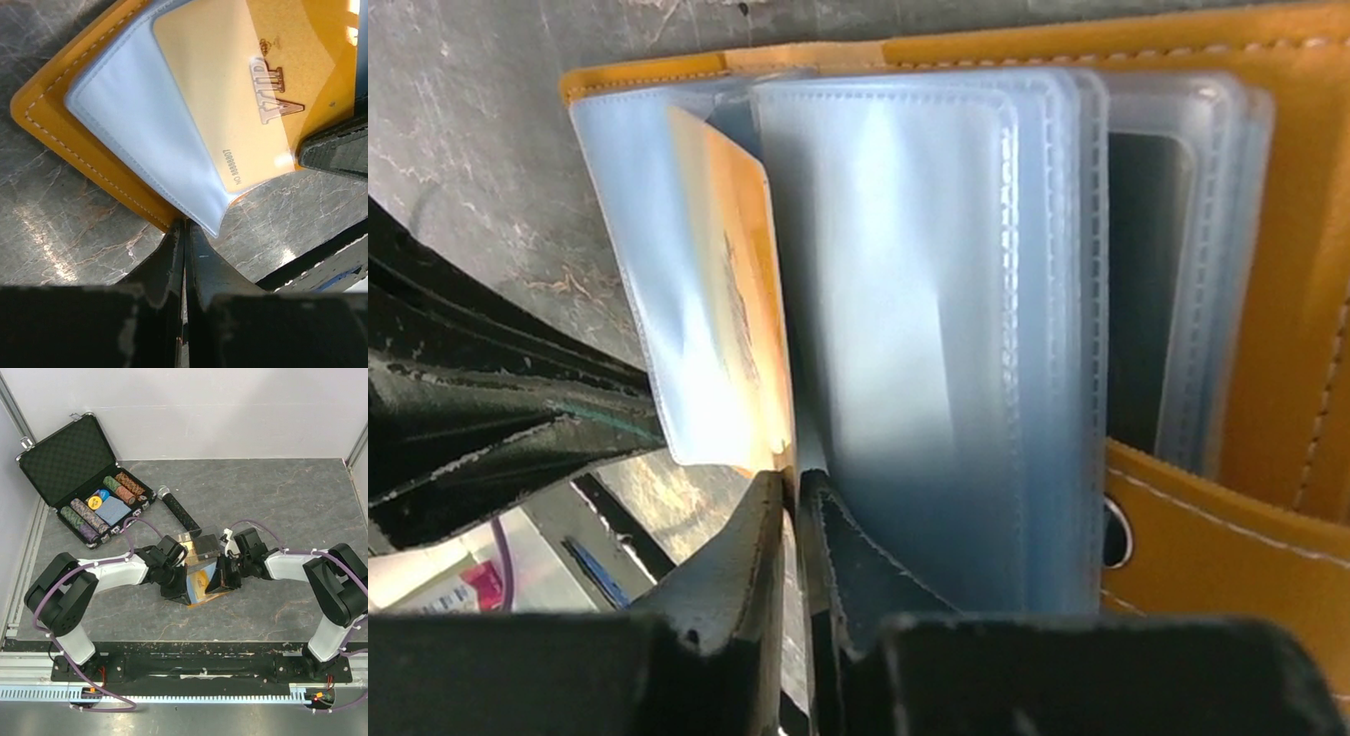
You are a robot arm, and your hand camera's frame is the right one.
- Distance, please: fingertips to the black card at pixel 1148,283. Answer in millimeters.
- 87 millimeters.
